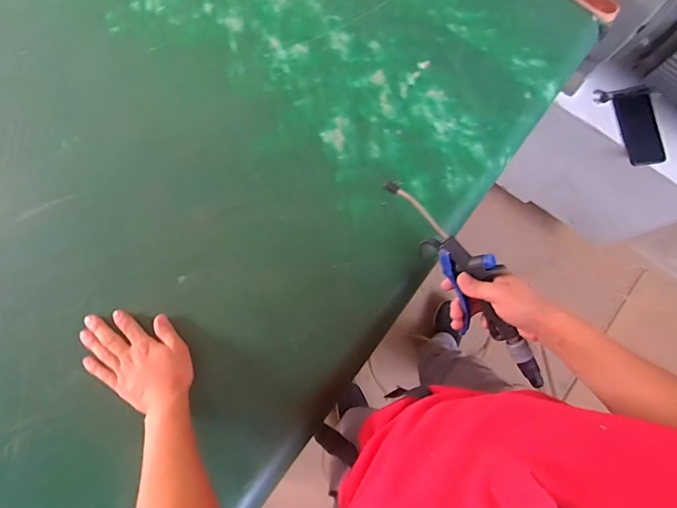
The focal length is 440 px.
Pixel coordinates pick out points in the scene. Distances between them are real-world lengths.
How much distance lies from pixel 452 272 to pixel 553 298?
1.42 m

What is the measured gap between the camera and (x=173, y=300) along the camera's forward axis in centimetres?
63.7

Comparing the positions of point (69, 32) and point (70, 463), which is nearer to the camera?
point (70, 463)

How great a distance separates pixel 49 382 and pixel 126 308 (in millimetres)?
134

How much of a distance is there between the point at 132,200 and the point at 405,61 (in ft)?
1.59

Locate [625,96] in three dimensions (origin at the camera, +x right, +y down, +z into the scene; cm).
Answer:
(75.1, -41.0, 116.1)

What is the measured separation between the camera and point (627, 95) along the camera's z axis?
115.3cm

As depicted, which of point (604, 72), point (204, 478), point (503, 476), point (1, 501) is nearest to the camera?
point (503, 476)

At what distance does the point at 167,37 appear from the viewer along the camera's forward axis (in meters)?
0.72

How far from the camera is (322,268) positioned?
0.65 metres

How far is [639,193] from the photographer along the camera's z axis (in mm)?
1197

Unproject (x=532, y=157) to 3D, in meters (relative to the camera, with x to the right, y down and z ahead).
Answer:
(0.593, -0.294, 1.358)

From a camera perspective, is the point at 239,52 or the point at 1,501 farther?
the point at 239,52

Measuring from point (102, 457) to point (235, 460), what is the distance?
0.576ft

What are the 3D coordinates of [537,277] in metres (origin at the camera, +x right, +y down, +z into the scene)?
(0.802, 0.096, 1.790)

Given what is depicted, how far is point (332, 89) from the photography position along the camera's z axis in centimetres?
71.8

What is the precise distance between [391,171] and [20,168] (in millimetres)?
561

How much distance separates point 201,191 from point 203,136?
8.9cm

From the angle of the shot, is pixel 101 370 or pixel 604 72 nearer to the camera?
pixel 101 370

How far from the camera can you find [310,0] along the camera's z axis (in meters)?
0.76

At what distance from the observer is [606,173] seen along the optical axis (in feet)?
3.95

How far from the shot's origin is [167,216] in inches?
25.58

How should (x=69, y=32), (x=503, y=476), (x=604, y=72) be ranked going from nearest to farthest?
(x=503, y=476) < (x=69, y=32) < (x=604, y=72)
